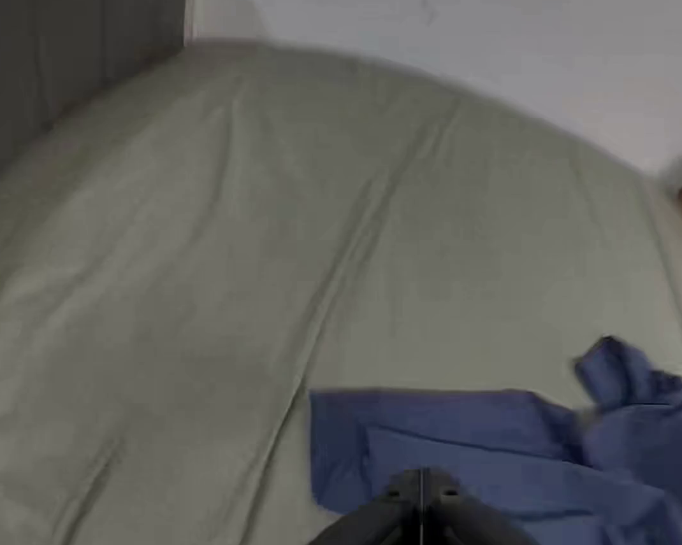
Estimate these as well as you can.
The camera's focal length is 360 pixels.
Need to know how much deeper the point at (x=423, y=228) is than the point at (x=438, y=311). Looks like 7.6 cm.
Need depth of the point at (x=627, y=128) from the camera. Its depth is about 73.8 cm.
What's the camera's distance to the point at (x=283, y=33)? Around 80.5 cm.
What's the depth of the point at (x=204, y=49) in this frame? The camera is 73.2 cm from the point at (x=204, y=49).
What distance is the point at (x=333, y=43) from the camera at? About 80.5 cm from the camera.
how far away is the point at (x=174, y=83) from the camera in this shot The camera is 58.3 cm from the point at (x=174, y=83).
Please compute the straight-line distance between the point at (x=627, y=128) and the point at (x=283, y=33). That's roughly 94.0 cm.
